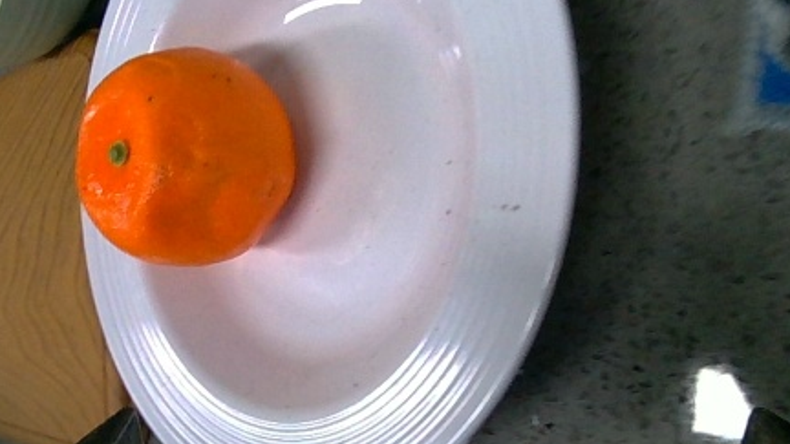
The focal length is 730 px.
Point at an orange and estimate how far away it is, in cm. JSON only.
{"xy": [185, 145], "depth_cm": 22.4}
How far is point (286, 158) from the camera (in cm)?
24.7
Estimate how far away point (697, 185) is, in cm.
17.5
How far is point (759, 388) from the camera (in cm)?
16.7
